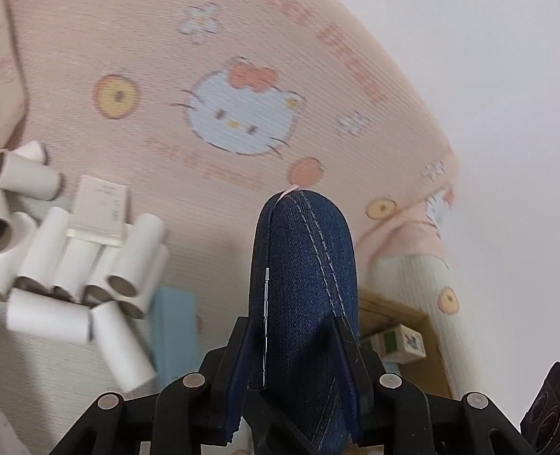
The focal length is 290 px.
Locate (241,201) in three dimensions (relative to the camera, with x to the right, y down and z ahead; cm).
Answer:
(-7.0, -4.7, 52.9)

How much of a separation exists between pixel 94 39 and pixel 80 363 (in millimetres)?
400

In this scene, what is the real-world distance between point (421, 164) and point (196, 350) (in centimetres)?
58.9

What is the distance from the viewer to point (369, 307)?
1.304ft

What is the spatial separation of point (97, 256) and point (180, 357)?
0.149 meters

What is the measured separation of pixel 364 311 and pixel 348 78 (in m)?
0.375

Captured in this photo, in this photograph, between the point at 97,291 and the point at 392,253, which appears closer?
the point at 97,291

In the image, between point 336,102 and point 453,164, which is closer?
point 336,102

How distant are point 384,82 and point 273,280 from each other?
0.476 metres

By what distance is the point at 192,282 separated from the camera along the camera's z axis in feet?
1.320

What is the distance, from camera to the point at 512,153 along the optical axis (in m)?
0.558

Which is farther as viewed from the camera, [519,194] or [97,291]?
[519,194]

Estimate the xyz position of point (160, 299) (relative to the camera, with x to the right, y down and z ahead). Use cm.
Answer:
(-14.6, 8.4, 32.5)

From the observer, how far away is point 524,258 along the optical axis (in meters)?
0.490

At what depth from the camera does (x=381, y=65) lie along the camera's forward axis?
0.424 m

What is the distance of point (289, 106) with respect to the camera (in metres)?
0.448

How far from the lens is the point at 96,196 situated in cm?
32.8

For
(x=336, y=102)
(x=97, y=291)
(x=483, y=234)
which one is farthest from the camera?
(x=483, y=234)

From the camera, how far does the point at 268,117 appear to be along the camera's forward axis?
0.450 m

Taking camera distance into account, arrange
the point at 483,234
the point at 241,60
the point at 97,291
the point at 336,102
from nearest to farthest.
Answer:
the point at 97,291
the point at 241,60
the point at 336,102
the point at 483,234

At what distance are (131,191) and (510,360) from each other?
80.1 centimetres

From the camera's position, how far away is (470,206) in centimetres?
62.3

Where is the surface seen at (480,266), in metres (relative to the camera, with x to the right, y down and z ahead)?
(0.469, 0.083, 0.565)
